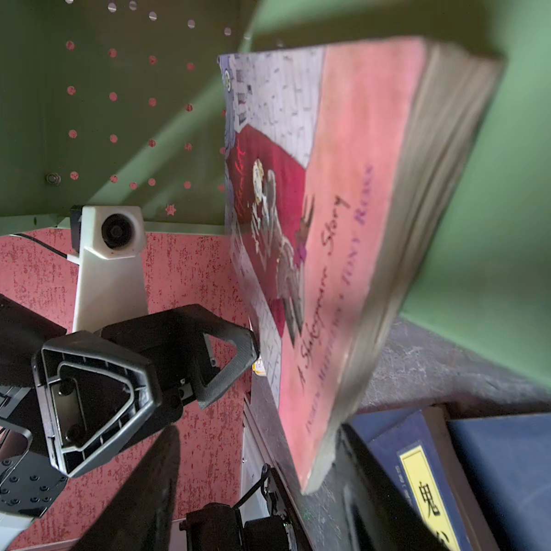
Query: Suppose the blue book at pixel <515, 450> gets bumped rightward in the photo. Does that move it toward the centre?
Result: No
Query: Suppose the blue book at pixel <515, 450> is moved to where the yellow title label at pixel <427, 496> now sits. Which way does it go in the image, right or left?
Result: Left
